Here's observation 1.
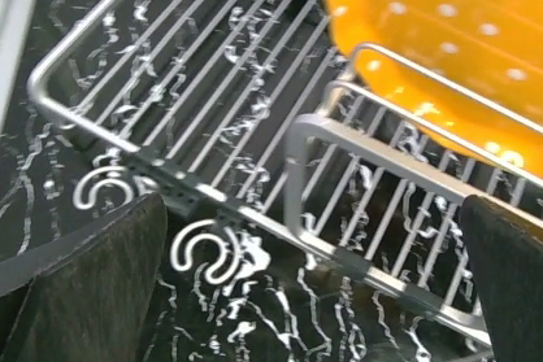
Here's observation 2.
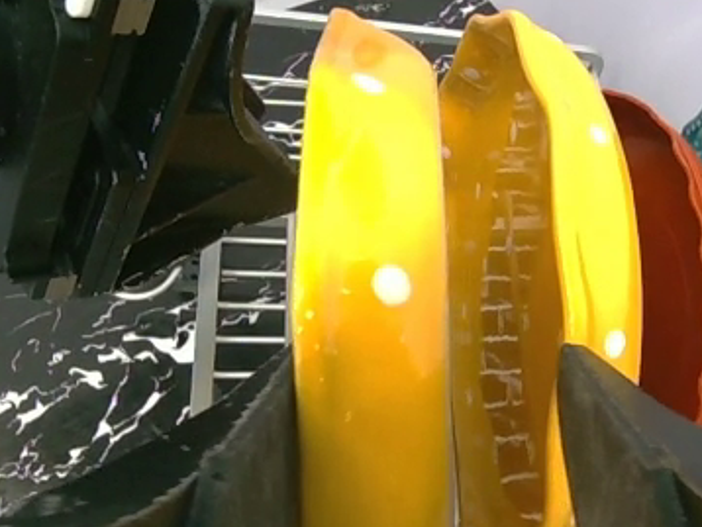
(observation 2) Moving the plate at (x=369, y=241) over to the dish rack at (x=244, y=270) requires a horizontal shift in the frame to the left.
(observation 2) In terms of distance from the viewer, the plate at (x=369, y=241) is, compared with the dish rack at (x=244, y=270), closer.
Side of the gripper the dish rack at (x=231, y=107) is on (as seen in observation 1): left
